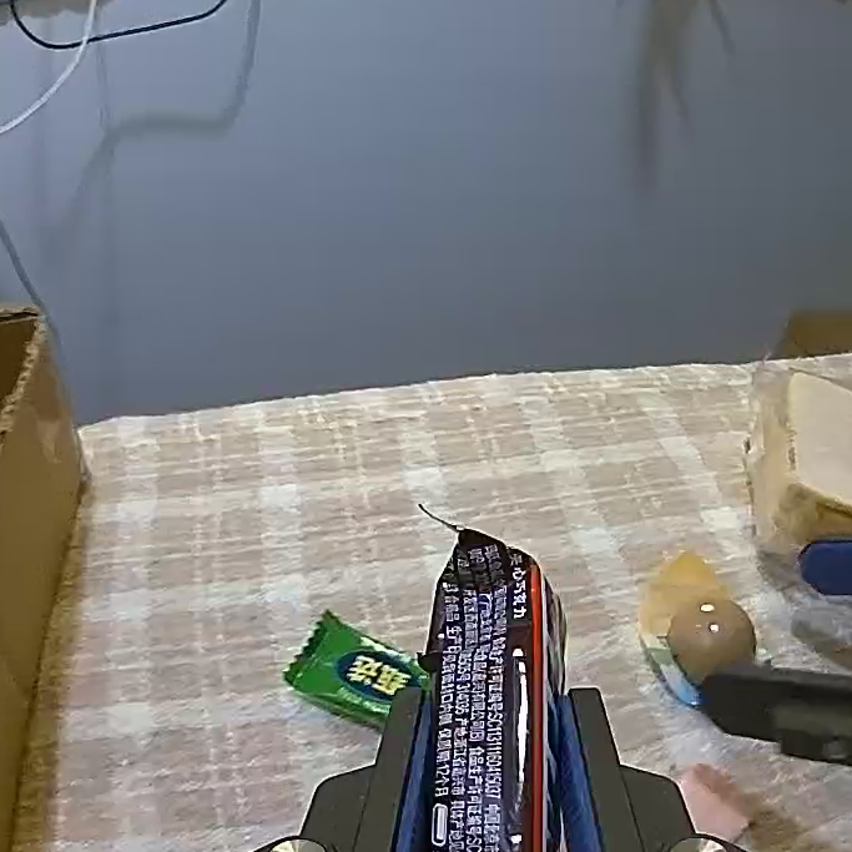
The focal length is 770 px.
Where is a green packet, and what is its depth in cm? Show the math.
Location: (341, 668)
Opposite edges: (335, 712), (376, 641)
Span in pixels = sqrt((376 - 335)**2 + (712 - 641)**2) = 82 px
True span ~ 2.2 cm
Depth = focal length * true span / span in pixels = 770 * 2.2 / 82 = 20.7 cm
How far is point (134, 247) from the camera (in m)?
0.598
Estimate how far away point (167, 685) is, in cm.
19.2
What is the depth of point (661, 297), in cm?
81.5
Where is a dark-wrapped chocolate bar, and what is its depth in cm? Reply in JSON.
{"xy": [494, 634], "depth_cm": 11.5}
